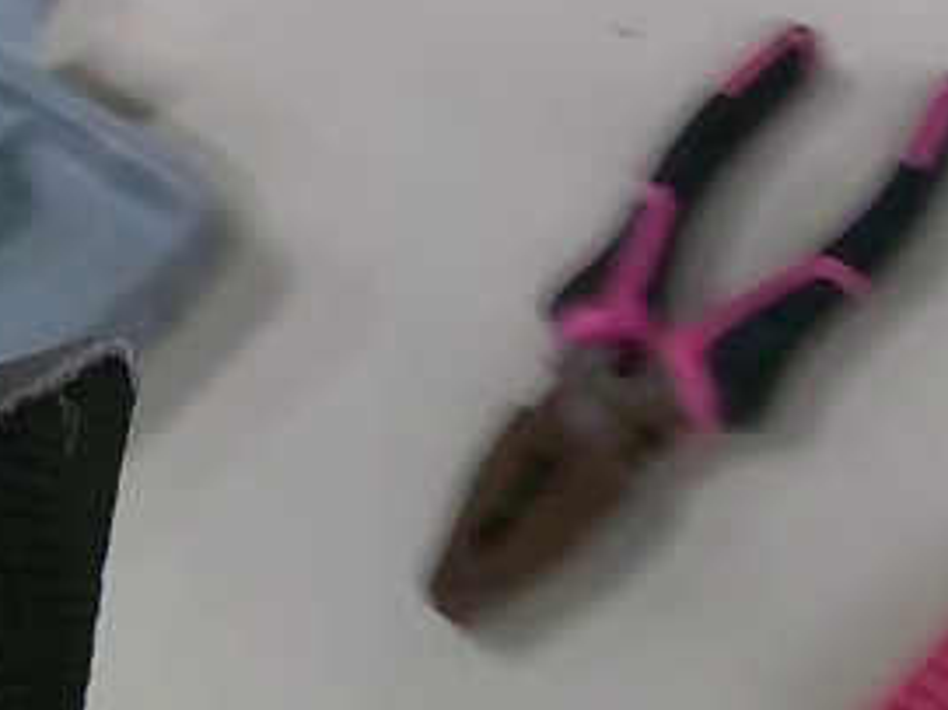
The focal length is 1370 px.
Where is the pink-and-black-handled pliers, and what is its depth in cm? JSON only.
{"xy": [655, 379], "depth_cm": 25.0}
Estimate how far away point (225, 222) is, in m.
0.307
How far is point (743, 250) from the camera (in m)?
0.281
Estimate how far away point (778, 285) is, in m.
0.259
